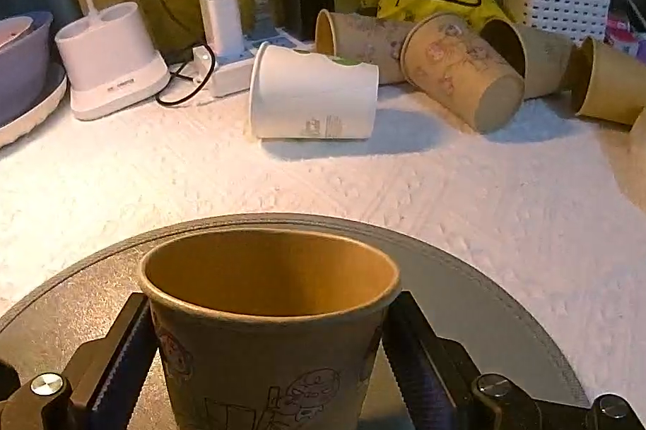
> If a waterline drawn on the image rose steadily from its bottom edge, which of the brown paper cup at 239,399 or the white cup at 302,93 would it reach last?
the white cup
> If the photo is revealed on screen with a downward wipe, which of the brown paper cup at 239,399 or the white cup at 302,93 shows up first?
the white cup
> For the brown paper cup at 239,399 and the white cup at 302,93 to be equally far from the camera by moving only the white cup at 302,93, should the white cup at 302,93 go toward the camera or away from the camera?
toward the camera
